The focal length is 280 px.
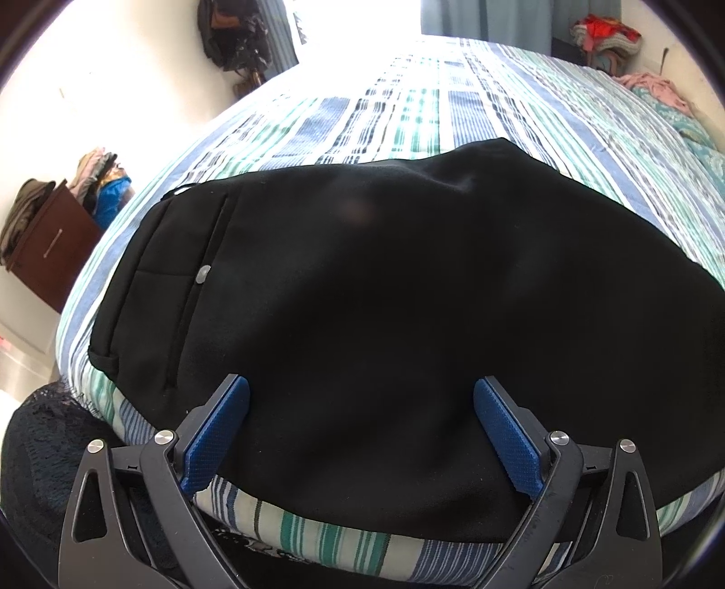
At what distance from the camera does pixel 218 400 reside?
0.287ft

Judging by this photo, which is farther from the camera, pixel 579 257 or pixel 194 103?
pixel 194 103

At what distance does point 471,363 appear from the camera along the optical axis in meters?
0.111

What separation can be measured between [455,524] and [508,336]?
0.084m

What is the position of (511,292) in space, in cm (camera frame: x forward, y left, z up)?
(12.2, -7.3, 0.4)

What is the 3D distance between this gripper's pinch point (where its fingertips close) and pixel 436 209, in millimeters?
94

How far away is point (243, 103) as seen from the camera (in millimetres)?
486

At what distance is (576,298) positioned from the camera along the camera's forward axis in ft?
0.375

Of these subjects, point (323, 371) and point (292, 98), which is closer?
point (323, 371)

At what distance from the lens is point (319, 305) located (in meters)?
0.120

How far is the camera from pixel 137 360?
11.9 cm

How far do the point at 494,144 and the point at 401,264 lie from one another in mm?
135

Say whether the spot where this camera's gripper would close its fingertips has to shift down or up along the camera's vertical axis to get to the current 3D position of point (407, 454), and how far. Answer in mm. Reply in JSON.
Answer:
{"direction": "down", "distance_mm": 23}

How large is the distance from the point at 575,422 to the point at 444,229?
116 mm

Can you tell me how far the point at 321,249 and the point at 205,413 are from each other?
0.088 meters

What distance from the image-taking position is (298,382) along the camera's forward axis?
0.358ft

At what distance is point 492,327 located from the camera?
11.6 centimetres

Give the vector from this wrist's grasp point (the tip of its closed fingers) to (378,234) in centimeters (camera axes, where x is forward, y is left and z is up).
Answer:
(0.2, -0.9, 6.7)

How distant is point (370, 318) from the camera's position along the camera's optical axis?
0.119 m

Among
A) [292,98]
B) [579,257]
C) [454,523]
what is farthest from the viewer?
[292,98]

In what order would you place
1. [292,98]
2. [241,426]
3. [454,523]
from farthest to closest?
1. [292,98]
2. [241,426]
3. [454,523]

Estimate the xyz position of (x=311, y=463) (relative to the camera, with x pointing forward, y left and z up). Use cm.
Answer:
(9.4, 1.9, -6.2)

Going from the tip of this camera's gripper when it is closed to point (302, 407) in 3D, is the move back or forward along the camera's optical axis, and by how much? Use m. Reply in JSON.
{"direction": "back", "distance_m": 0.027}

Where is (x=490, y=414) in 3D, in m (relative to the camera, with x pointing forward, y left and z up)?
(0.090, -0.048, -0.042)

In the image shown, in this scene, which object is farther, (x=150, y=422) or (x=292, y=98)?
(x=292, y=98)

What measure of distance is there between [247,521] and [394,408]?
0.098 m

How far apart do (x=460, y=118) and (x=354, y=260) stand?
306 millimetres
